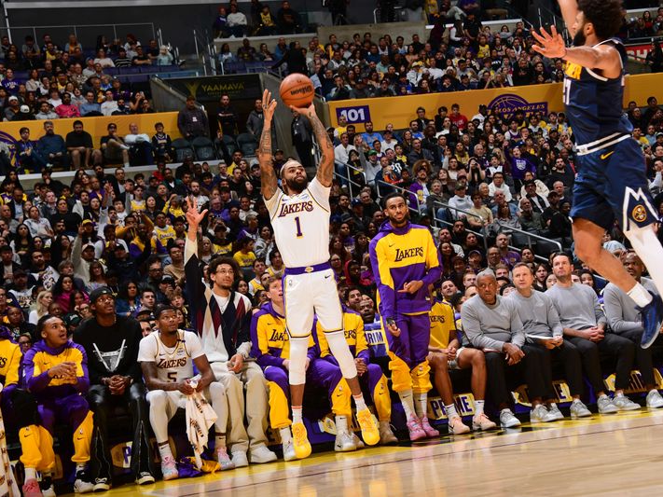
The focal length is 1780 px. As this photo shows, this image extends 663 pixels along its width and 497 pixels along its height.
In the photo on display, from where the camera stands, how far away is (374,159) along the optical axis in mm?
35873

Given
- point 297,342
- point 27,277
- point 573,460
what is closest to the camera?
point 573,460

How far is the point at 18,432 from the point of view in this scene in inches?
622

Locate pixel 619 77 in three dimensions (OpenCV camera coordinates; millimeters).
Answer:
(1758, -1041, 10832)

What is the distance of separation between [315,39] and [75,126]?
12.2 metres

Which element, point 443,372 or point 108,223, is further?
point 108,223

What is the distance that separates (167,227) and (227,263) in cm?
1109

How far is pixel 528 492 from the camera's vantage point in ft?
28.4

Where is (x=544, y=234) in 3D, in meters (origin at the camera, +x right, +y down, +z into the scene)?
(3.69, -0.24, 30.84)

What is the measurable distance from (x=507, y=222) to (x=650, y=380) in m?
13.2

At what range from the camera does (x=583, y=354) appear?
1865cm

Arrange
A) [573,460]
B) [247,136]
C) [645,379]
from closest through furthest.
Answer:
1. [573,460]
2. [645,379]
3. [247,136]

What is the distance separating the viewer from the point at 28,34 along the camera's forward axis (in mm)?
48019

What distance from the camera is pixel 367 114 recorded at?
41.0 m

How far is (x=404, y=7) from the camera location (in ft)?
171

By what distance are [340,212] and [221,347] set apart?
13.1m

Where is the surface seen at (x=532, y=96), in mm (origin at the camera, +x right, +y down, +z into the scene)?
(4956, -3740, 43676)

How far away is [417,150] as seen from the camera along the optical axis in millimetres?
36621

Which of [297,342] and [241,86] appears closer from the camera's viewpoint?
[297,342]

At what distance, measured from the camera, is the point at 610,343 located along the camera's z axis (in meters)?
18.8

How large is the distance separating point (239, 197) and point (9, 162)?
4660 mm

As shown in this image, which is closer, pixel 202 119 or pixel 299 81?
pixel 299 81

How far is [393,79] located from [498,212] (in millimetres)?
12316
